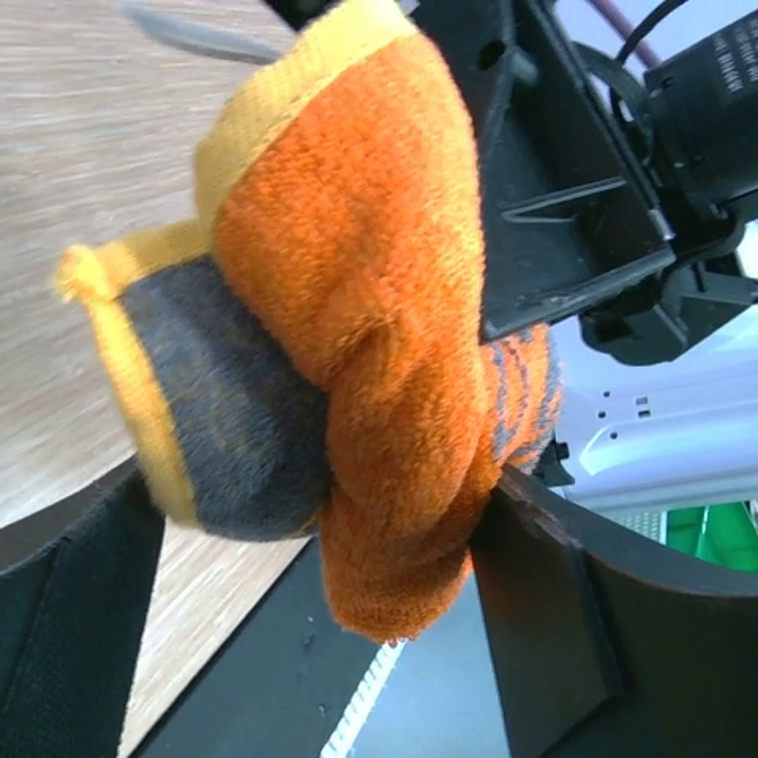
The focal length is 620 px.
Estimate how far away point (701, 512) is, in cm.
80.5
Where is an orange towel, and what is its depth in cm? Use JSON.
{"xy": [338, 201], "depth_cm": 8.7}
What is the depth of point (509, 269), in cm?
11.2
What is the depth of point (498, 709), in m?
0.598
